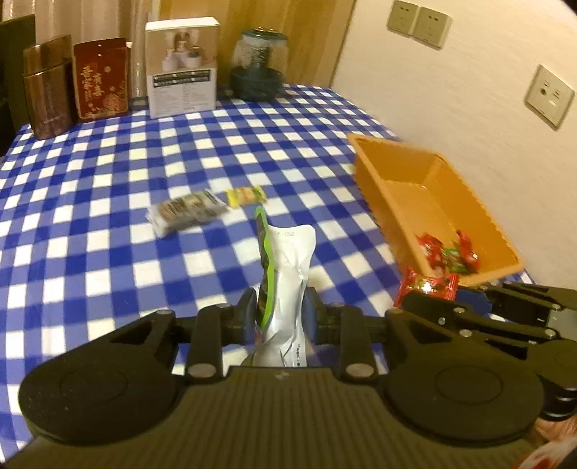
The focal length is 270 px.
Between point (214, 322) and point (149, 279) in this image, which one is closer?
point (214, 322)

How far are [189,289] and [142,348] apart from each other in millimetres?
187

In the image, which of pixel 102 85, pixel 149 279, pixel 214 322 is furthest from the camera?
pixel 102 85

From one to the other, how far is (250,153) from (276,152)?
1.65 inches

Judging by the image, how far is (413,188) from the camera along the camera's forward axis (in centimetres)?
43.5

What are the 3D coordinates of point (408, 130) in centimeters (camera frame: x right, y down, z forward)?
(30.2, -23.1, 55.5)

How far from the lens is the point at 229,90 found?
1.916ft

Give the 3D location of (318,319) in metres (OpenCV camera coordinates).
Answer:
(0.015, 0.036, 0.100)

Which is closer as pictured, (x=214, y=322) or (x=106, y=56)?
(x=214, y=322)

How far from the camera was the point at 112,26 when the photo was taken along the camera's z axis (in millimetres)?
817

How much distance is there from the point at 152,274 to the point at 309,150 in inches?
12.85

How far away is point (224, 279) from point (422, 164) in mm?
388

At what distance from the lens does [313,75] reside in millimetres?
690

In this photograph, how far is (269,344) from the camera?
13.7 centimetres

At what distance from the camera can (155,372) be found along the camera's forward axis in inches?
2.13

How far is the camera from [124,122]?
1.391 ft

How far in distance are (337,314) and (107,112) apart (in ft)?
1.790

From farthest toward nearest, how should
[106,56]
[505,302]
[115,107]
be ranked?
1. [115,107]
2. [106,56]
3. [505,302]

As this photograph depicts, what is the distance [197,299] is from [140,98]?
1.660 feet

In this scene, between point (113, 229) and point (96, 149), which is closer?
point (113, 229)

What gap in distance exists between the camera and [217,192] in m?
0.338

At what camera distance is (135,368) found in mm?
54

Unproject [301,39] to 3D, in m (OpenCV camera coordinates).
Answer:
(0.055, -0.498, 0.582)
